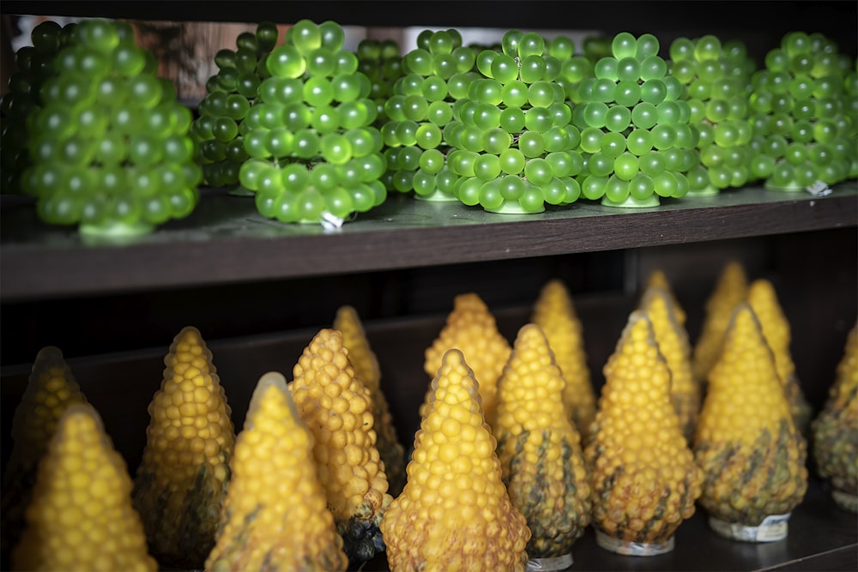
The image puts the yellow cone decoration located at (541, 448) at a depth of 987 millimeters.
In this image, the depth of the yellow corn-shaped candle located at (639, 447) is roughly 1014 millimeters.
From the viewpoint of this photo, the bunch of green grapes located at (109, 137) is 801 millimeters away.
Looking through the camera, the point at (814, 300) is about 1337 millimeters away.
Comparing how far the point at (821, 189) and the point at (352, 165) are from the camera, the farther is the point at (821, 189).
The range from the camera to the point at (825, 99) is 1074 millimeters.
